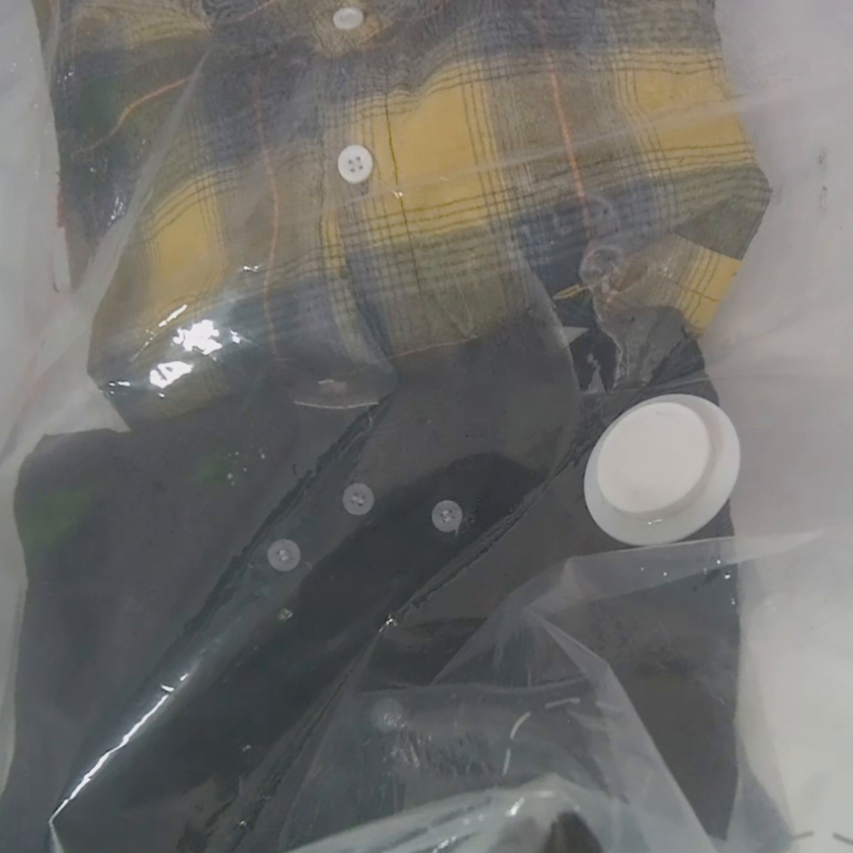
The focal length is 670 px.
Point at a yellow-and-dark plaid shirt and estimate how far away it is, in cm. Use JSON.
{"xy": [453, 15], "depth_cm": 25.4}
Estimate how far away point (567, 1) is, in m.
0.260
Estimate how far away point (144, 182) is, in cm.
26.6
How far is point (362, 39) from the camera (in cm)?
25.7
